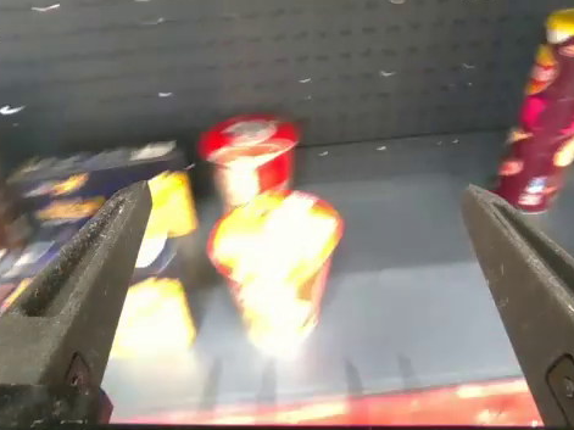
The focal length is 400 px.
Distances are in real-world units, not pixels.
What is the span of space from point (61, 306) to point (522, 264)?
100 mm

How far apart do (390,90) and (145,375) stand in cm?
39.7

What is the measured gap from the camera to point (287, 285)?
0.939 ft

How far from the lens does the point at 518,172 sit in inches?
17.95

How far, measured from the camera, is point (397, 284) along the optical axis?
0.40 m

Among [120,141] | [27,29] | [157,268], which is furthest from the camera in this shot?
[120,141]

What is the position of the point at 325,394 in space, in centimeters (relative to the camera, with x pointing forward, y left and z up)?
(31.4, -3.1, -14.3)

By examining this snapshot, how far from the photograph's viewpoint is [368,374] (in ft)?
1.07

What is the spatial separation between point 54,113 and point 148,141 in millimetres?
103

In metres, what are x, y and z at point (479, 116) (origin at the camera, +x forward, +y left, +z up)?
(0.508, -0.243, 0.125)

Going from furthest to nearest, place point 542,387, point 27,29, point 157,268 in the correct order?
point 27,29 → point 157,268 → point 542,387

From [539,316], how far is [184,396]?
11.60 inches

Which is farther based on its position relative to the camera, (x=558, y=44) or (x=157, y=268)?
(x=558, y=44)

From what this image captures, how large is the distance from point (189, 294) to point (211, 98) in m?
0.22

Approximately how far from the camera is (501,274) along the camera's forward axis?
10.0cm

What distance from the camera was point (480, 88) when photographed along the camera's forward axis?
1.586ft

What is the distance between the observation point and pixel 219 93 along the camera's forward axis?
17.39 inches

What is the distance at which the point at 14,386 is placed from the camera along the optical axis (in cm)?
5.8

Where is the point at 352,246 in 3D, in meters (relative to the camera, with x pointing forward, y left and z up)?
(0.442, -0.072, -0.035)

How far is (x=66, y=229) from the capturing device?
0.43m

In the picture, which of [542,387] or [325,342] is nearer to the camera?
[542,387]

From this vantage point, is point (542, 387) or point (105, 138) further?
point (105, 138)

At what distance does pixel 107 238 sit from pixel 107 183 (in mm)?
345
